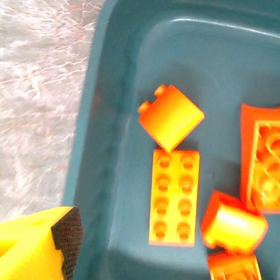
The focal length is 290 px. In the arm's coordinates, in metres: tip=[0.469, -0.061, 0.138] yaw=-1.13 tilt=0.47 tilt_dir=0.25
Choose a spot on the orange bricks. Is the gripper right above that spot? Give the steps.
Orange bricks: pixel (175, 196)
Going straight down, the gripper lands at: (168, 167)
Offset right in the picture ~ 0.005 m
Offset up in the picture ~ -0.020 m
Picture right, in the arm's axes = (cos(yaw), sin(yaw)) = (cos(-1.13), sin(-1.13)) = (0.427, -0.904)
Picture up, in the arm's axes = (-sin(yaw), cos(yaw)) = (0.904, 0.427)
Move = offset right * picture right + offset up * picture up = 0.005 * (0.427, -0.904) + (-0.020) * (0.904, 0.427) = (-0.016, -0.013) m
New position = tip + move = (0.469, -0.061) + (-0.016, -0.013) = (0.453, -0.074) m
Distance to move = sqrt((-0.016)**2 + (-0.013)**2) = 0.021 m
Lined up (within 0.02 m)? 0.021 >= 0.02, so no
